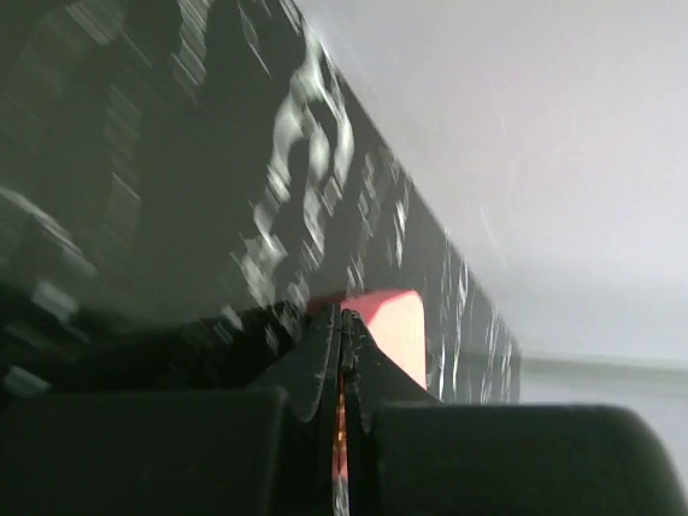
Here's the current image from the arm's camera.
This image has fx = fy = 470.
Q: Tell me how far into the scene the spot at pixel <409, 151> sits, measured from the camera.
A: 22.0 centimeters.
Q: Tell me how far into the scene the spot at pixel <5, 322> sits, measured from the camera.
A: 6.9 centimeters.
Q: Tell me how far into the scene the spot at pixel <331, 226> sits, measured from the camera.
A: 15.6 centimeters.
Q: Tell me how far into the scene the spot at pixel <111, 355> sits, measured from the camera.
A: 8.4 centimeters.
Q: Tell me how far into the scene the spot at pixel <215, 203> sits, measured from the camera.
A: 10.8 centimeters.
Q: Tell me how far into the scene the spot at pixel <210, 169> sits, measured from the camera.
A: 10.7 centimeters.
